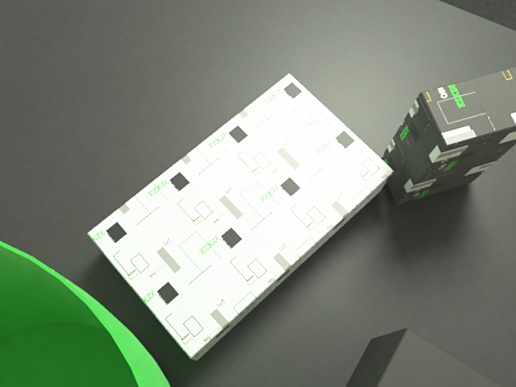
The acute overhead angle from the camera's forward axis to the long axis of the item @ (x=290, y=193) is 45 degrees.
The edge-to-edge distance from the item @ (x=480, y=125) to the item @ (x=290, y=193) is 8 mm.
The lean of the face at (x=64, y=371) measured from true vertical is 90 degrees.
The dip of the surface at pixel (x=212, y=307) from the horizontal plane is 0 degrees.
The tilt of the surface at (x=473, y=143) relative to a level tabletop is 90 degrees.
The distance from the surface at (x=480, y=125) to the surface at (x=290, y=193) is 127 mm.
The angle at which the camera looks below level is 70 degrees.
